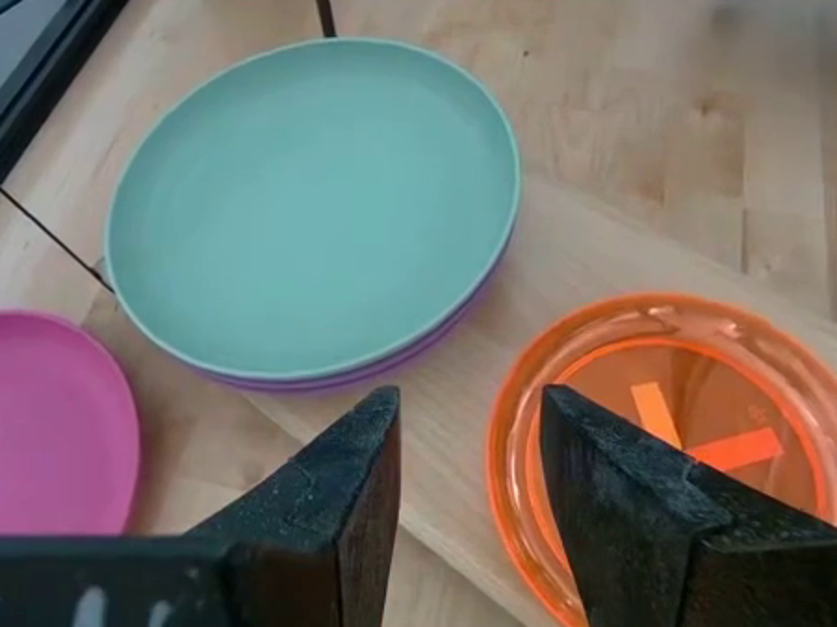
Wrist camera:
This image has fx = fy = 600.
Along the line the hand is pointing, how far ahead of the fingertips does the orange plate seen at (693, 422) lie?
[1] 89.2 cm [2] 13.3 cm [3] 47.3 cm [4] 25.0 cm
[2] 13.3 cm
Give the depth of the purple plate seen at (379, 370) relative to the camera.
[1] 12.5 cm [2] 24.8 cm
[2] 24.8 cm
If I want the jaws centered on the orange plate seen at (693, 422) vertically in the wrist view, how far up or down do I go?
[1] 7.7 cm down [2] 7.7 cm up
[1] 7.7 cm down
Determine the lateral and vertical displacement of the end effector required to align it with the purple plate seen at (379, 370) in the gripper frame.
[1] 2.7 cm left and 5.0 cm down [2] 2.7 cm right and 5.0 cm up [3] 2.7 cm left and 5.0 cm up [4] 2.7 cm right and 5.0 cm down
[1] 2.7 cm left and 5.0 cm down
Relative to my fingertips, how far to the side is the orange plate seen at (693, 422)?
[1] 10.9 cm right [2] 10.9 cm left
[1] 10.9 cm right
